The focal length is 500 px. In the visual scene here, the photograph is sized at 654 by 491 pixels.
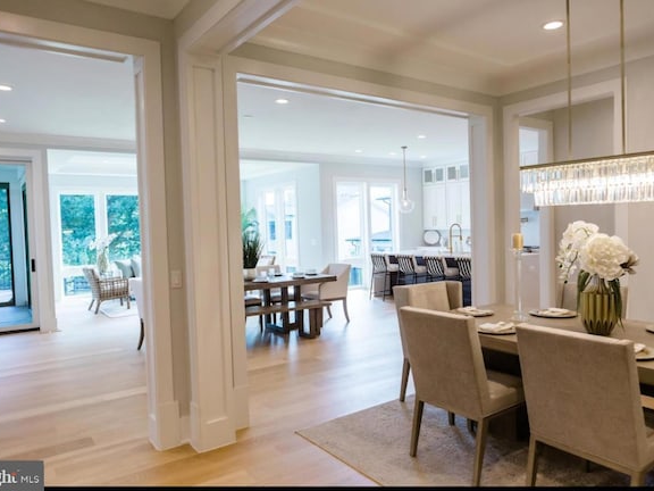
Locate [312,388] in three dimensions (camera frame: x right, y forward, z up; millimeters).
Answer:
(-118, 4110, -1180)

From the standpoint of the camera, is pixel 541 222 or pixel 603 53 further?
pixel 541 222

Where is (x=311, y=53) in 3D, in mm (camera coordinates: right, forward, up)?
(-112, 3617, 1395)

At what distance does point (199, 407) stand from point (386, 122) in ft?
15.0

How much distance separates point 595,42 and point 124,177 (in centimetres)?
973

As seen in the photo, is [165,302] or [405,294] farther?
[405,294]

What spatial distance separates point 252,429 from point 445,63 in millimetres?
3305

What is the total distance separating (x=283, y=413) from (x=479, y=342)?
1652mm

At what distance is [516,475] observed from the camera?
256 centimetres

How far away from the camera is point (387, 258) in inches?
347

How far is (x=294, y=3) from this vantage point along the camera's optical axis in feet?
7.72

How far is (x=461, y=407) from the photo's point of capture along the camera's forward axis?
2.56 metres

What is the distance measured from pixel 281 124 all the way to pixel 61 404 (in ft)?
13.4

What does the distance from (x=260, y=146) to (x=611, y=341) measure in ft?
22.7

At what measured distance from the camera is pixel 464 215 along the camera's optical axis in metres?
9.93

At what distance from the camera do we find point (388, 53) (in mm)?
3948

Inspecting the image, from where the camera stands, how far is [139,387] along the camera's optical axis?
4.31 m

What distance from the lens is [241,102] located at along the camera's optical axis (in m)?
5.31

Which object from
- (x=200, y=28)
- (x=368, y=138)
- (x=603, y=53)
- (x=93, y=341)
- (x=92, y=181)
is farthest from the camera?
(x=92, y=181)

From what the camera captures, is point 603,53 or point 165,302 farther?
point 603,53

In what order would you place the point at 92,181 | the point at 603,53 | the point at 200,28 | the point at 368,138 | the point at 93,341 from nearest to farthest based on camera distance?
1. the point at 200,28
2. the point at 603,53
3. the point at 93,341
4. the point at 368,138
5. the point at 92,181

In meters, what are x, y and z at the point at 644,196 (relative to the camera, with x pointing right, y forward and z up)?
(1.87, 2.91, 0.29)

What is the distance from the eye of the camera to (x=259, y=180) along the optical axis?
11.9m
